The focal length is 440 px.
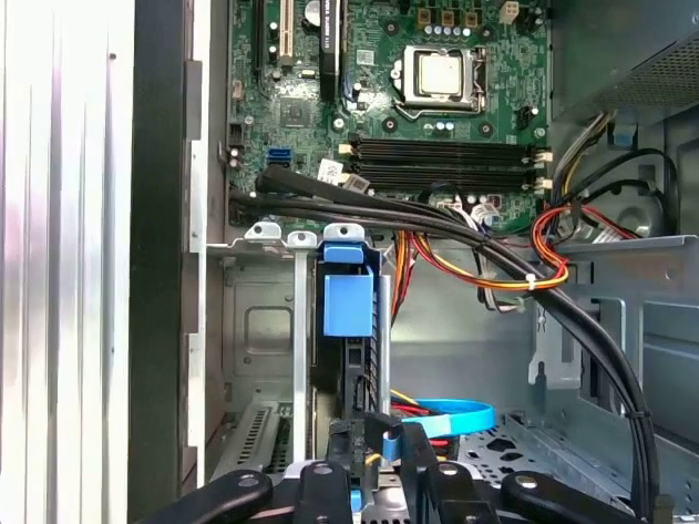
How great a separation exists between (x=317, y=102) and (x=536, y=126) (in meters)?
0.171

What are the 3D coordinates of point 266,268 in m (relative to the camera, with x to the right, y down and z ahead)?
(-0.063, 0.005, 0.336)

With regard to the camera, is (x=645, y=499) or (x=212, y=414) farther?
(x=212, y=414)

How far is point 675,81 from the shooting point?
0.278m

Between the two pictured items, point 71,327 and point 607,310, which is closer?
point 607,310

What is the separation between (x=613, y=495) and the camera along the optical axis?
21.7 centimetres

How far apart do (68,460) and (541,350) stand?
1.163 feet

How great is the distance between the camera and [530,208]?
0.340m

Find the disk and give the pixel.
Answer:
[349,311]

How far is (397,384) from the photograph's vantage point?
344 millimetres

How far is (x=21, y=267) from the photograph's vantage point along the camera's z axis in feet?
1.067

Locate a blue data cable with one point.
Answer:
(445,417)

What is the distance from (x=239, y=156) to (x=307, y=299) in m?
0.170

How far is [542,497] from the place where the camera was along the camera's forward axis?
9.8 cm

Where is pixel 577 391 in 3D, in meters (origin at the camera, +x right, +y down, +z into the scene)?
(0.159, 0.090, 0.301)

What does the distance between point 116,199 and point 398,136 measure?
8.63 inches

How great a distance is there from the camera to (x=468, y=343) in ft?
1.147

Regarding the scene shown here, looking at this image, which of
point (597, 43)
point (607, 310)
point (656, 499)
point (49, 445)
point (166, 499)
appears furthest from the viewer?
point (49, 445)

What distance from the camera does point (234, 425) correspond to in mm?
315
